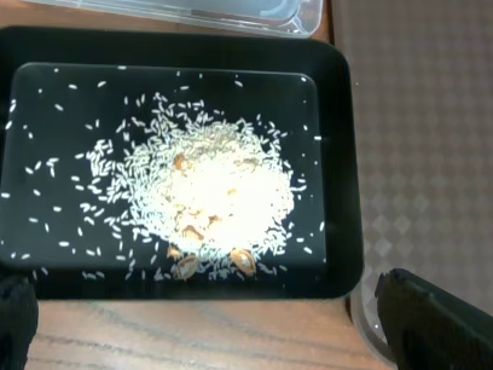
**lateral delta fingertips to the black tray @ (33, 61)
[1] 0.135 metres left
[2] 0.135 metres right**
1

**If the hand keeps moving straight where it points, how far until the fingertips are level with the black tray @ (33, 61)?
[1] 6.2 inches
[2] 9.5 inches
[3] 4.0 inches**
2

